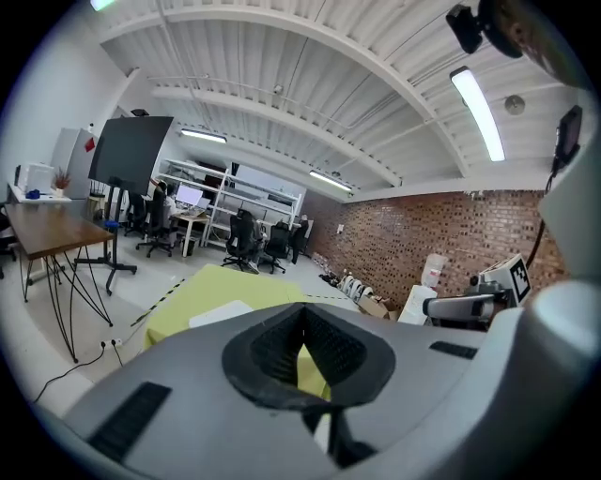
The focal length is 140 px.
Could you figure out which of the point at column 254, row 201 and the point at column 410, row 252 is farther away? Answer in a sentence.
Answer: The point at column 254, row 201 lies farther out.
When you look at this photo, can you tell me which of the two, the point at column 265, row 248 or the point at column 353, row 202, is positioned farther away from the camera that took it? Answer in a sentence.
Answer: That would be the point at column 353, row 202.
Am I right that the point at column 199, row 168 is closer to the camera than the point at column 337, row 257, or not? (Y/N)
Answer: Y
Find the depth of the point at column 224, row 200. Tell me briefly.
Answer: Roughly 3.83m.
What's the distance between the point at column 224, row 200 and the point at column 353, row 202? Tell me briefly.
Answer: Just about 3.91m.
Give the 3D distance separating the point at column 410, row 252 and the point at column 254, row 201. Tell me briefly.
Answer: About 3.64m.
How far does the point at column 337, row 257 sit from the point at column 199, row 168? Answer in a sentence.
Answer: My estimate is 4.48m.
